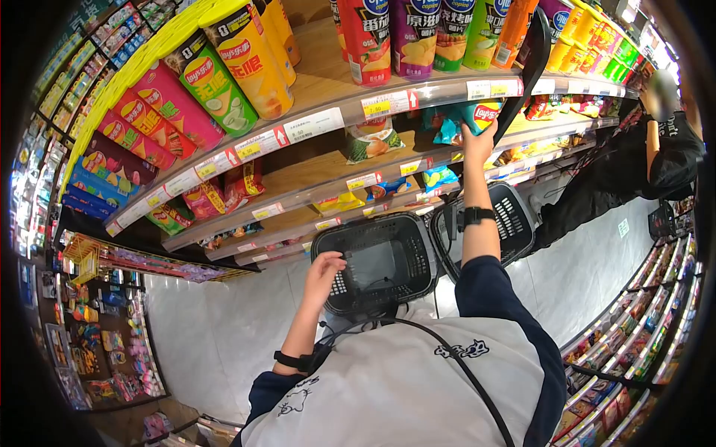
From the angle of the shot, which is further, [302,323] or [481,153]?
[481,153]

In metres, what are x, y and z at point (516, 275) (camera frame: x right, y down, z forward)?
(1.009, 0.412, 1.211)

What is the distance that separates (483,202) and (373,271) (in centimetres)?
99.3

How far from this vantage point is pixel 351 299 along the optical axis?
3.862 ft

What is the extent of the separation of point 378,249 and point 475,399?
118.6cm

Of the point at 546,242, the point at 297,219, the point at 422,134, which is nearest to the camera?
the point at 422,134

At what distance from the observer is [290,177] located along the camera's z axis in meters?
0.600

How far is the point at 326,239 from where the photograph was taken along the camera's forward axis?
3.454ft

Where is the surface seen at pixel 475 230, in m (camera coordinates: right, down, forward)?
(0.203, 0.033, 0.375)

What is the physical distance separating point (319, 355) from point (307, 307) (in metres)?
0.096

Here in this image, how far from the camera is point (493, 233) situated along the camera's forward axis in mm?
363

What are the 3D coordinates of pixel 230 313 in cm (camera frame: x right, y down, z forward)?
(-95.6, 74.6, 137.2)

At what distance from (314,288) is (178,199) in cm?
53.0

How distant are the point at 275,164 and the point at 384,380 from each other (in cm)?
69.0

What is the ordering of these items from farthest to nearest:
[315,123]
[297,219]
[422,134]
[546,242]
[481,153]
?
1. [546,242]
2. [297,219]
3. [422,134]
4. [481,153]
5. [315,123]

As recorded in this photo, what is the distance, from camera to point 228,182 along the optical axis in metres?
0.532

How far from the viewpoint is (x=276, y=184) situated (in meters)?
0.608

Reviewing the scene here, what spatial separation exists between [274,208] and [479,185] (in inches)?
20.14

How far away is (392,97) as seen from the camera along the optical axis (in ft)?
1.108

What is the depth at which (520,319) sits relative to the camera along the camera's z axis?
7.23 inches

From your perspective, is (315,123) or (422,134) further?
(422,134)

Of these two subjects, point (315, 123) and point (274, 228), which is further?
point (274, 228)

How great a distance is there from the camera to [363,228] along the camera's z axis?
1.094m
